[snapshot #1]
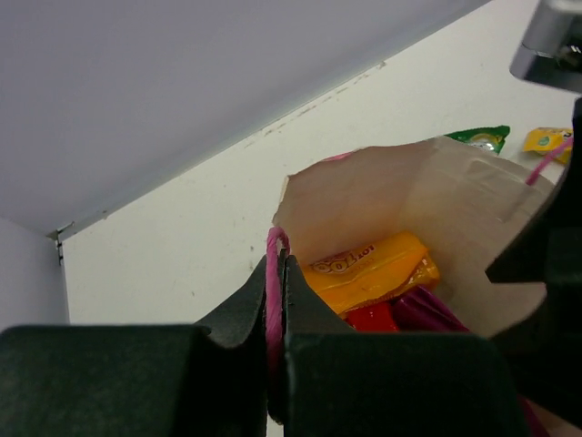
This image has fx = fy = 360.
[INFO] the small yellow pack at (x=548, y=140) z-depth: 0.446 m
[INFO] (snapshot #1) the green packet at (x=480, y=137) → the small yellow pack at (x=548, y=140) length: 0.080 m
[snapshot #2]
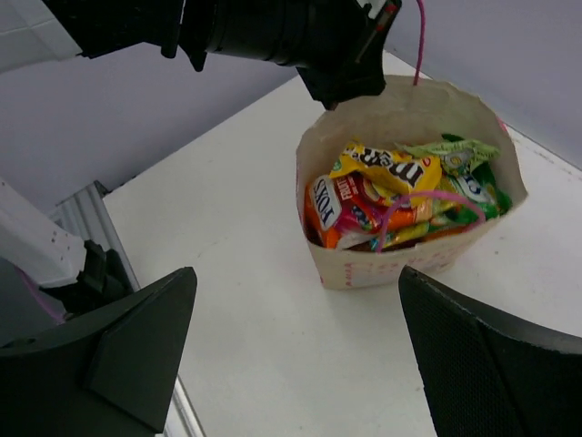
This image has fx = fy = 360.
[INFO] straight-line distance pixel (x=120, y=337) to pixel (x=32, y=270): 0.446 m
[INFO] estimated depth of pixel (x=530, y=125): 0.634 m
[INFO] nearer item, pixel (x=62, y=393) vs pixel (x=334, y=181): pixel (x=62, y=393)
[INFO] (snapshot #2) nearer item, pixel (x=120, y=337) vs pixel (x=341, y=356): pixel (x=120, y=337)
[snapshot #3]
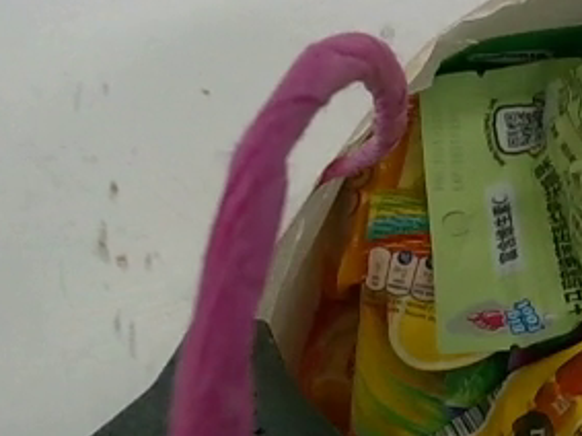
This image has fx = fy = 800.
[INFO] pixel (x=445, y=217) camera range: 0.202 m
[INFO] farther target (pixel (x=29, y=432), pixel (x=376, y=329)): pixel (x=29, y=432)
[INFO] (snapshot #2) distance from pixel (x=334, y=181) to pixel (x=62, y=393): 0.347 m
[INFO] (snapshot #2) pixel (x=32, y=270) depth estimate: 0.432 m
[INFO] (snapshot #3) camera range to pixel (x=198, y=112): 0.424 m
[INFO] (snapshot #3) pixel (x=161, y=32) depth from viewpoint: 0.431 m
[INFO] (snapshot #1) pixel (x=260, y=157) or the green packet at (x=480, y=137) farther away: pixel (x=260, y=157)
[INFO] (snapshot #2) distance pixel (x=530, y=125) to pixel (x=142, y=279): 0.744 m
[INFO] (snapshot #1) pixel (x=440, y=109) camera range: 0.547 m
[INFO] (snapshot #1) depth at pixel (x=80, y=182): 0.603 m
